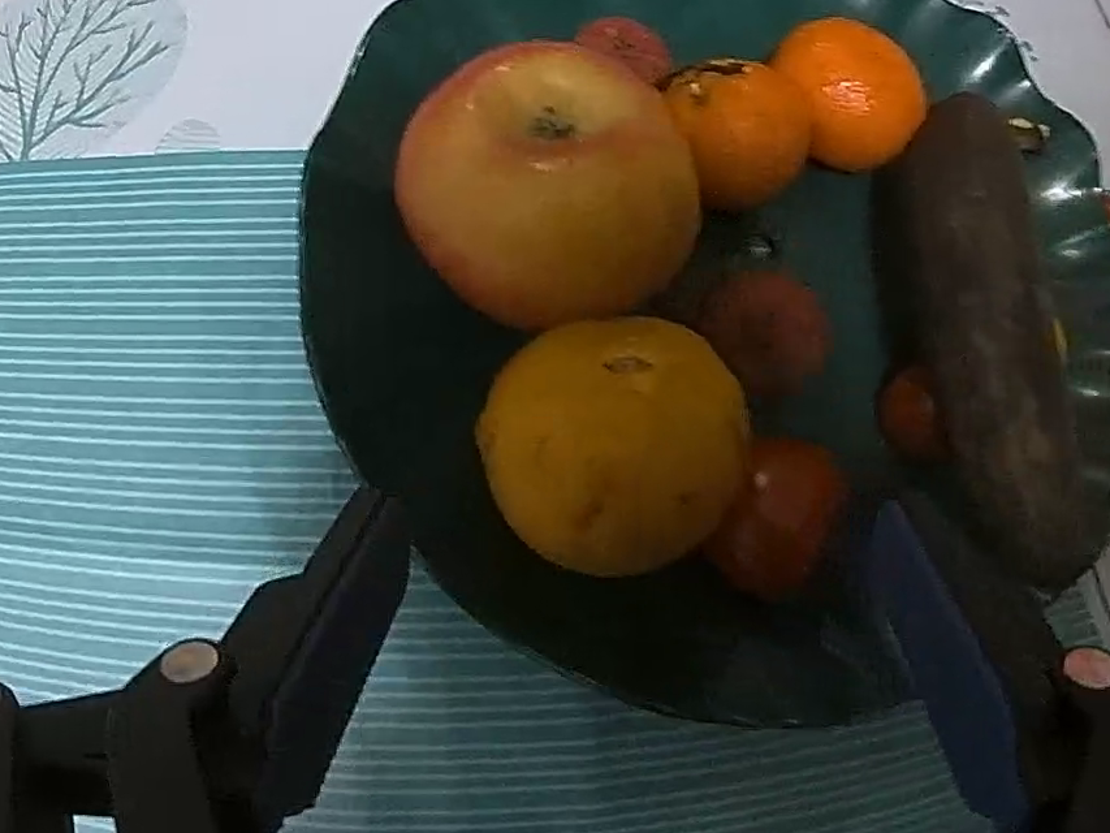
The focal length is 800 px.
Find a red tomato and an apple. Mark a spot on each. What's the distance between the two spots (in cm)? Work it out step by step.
Red tomato: at (769, 542), depth ≈ 16.6 cm
Apple: at (545, 189), depth ≈ 14.7 cm
Difference across the image ≈ 8.6 cm
Depth difference = 16.6 - 14.7 = 1.9 cm
Total distance = √(difference across the image² + depth difference²) = √(8.6² + 1.9²) = 8.8 cm
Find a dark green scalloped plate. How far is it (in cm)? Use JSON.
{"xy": [401, 359], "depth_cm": 17.5}
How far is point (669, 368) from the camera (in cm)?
15.2
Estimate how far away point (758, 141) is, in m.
0.187
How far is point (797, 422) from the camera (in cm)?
20.2
